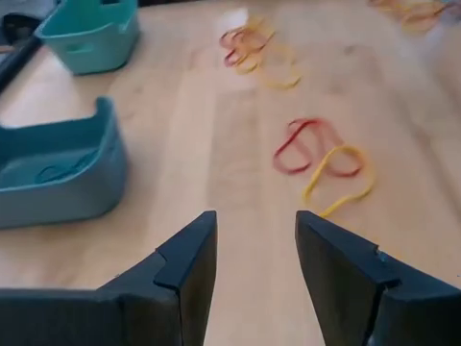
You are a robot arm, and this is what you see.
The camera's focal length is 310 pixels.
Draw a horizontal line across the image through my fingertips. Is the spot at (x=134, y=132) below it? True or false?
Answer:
False.
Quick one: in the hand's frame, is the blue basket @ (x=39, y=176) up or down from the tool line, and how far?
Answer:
4.7 cm down.
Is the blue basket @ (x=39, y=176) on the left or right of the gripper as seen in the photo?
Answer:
left
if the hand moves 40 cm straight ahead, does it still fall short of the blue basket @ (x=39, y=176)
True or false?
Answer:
False.
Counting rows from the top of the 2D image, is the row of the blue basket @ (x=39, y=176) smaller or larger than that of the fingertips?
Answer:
Smaller.
